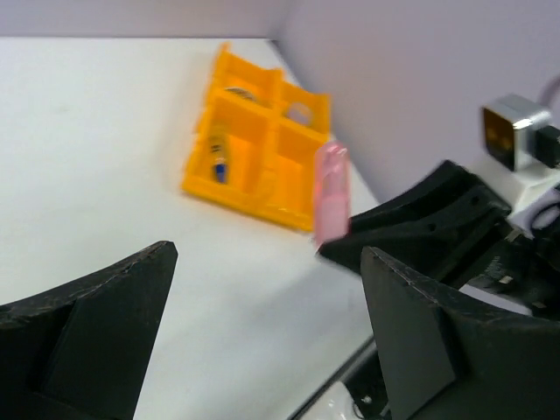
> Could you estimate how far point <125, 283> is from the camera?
0.105 meters.
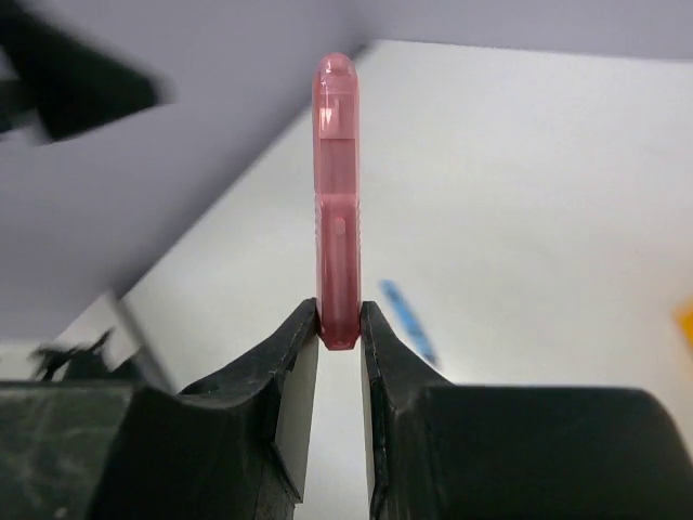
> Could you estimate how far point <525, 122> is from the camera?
0.565 meters.
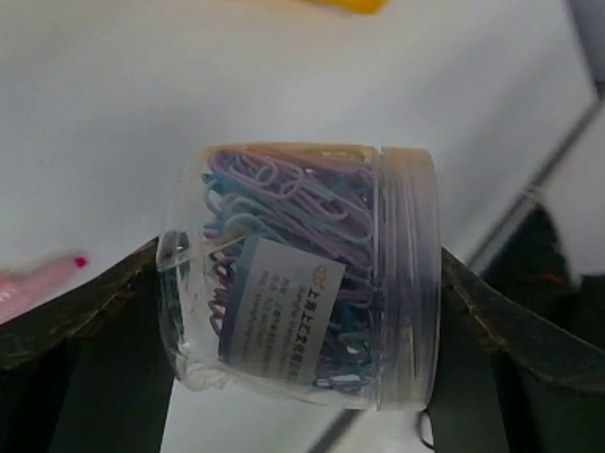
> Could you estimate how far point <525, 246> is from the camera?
0.514 meters.
